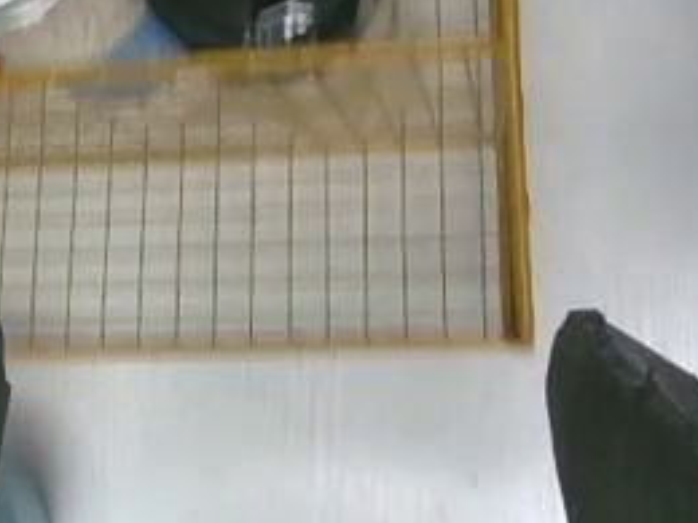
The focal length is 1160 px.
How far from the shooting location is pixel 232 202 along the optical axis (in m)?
0.437

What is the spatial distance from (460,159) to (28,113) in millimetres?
169

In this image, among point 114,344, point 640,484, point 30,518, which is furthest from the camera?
point 114,344

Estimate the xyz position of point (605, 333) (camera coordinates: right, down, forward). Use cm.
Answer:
(2.9, 0.8, 13.6)

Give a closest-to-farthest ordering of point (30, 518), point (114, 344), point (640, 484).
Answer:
point (640, 484)
point (30, 518)
point (114, 344)

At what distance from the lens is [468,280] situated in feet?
1.397

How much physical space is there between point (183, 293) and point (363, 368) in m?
0.073

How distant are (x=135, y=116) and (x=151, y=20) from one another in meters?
0.137

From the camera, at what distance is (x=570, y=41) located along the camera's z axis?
429mm

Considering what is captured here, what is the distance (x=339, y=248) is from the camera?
0.431 metres

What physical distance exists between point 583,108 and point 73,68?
8.22 inches

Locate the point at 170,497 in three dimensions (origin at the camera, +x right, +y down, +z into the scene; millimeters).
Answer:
(-67, 88, 435)

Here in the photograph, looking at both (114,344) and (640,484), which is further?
(114,344)

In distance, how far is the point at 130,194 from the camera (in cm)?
44.3

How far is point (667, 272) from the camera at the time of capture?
419 mm

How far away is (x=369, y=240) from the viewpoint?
1.411 feet

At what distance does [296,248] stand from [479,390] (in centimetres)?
8.4

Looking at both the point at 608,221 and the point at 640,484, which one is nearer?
the point at 640,484

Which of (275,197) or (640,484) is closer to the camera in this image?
(640,484)

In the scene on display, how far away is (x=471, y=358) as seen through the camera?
0.426 metres

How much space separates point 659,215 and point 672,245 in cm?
1.1

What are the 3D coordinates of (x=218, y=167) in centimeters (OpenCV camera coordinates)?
(-5.0, -3.6, 43.9)

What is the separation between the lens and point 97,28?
0.296 metres
